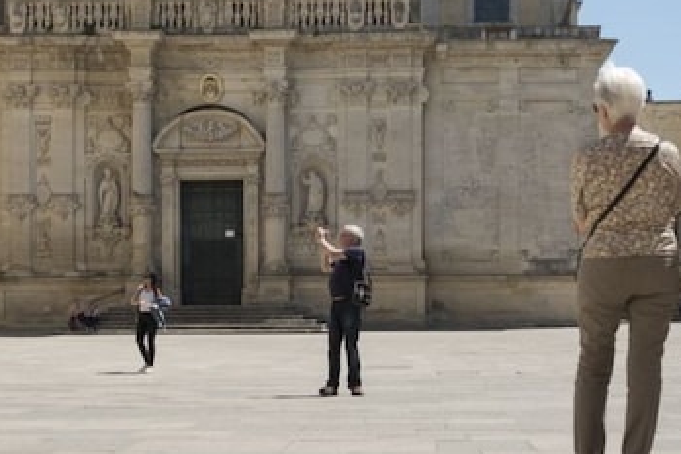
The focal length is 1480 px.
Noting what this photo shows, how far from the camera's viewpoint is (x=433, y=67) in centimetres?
4081

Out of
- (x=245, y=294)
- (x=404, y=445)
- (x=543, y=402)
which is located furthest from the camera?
(x=245, y=294)

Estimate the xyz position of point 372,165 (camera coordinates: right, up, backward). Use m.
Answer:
(0.87, 1.66, -39.90)

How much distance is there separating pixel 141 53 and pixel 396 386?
80.9 ft

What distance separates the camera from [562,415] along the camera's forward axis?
12043 millimetres

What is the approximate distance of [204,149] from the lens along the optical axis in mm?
39793

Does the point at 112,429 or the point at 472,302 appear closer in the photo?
the point at 112,429

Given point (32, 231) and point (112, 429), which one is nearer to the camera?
point (112, 429)

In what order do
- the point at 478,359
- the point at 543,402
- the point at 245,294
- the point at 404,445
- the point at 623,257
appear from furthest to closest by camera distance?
the point at 245,294 → the point at 478,359 → the point at 543,402 → the point at 404,445 → the point at 623,257

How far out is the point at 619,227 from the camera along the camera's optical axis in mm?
7100

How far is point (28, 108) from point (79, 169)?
2166 millimetres

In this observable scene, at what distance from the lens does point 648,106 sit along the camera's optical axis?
71.1 metres

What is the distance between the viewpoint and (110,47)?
39984 millimetres

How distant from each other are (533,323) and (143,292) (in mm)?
20736

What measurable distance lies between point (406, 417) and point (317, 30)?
28.6 m

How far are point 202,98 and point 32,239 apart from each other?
19.6 ft

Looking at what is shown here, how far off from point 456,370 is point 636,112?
12677 millimetres

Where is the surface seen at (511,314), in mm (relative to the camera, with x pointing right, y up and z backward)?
(4609, -2341, -40124)

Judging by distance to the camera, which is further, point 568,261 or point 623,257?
point 568,261

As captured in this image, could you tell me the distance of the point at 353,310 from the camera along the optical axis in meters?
15.2

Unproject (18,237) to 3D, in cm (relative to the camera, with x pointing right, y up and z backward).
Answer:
(-873, -29, -4014)

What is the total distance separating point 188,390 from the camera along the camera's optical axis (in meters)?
15.8

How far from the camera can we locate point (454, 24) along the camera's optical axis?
45.7 meters
